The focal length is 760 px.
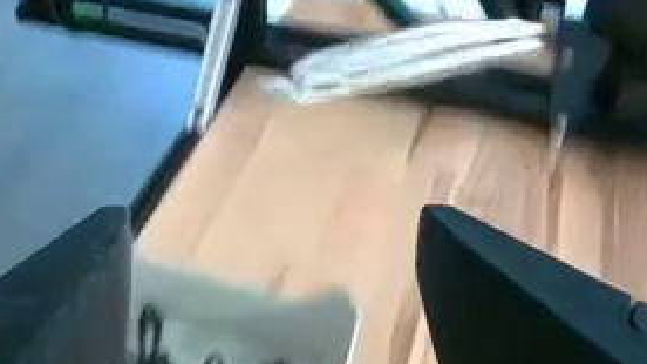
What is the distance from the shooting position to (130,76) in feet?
7.157

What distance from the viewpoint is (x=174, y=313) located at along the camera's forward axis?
1.814 feet

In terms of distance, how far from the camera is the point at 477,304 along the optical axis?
0.092 m

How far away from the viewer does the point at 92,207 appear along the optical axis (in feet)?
5.853

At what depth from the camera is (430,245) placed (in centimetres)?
10.5

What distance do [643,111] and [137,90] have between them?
5.373 feet

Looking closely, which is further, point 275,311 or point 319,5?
point 319,5

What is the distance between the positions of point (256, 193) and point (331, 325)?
18.7 cm

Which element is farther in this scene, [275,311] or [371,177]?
[371,177]

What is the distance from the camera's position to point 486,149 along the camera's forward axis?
727mm

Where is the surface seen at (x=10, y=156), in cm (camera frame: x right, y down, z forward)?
(-82.2, -6.5, 190.4)

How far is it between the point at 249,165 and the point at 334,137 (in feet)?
0.292

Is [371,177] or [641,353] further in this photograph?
[371,177]

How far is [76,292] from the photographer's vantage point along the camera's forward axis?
7.6 centimetres

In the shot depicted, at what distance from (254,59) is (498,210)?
11.47 inches

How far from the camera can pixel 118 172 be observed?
1879 mm

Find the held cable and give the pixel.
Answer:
(413, 55)

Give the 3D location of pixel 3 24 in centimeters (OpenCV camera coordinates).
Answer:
(-106.3, -51.8, 236.9)
